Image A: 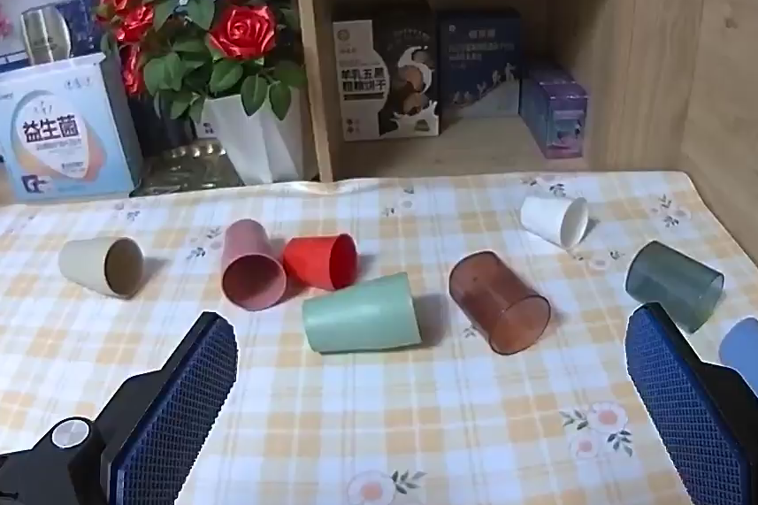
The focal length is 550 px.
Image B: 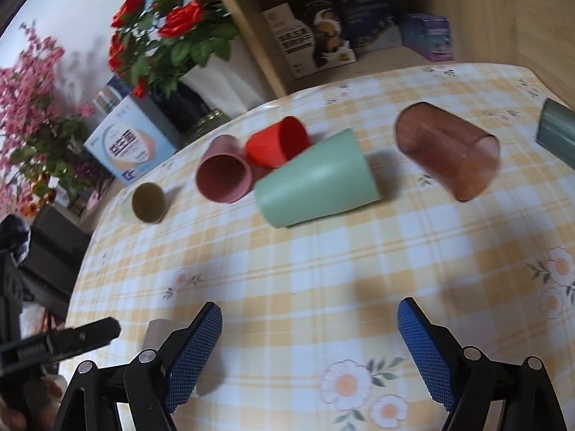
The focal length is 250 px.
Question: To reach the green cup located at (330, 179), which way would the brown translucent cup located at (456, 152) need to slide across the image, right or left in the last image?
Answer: left

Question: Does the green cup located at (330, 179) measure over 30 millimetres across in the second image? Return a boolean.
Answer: true

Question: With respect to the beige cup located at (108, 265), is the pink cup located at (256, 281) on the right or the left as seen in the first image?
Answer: right

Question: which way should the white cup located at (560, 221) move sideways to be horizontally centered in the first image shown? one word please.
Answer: left

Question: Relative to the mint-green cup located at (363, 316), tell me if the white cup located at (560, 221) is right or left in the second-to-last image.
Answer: right

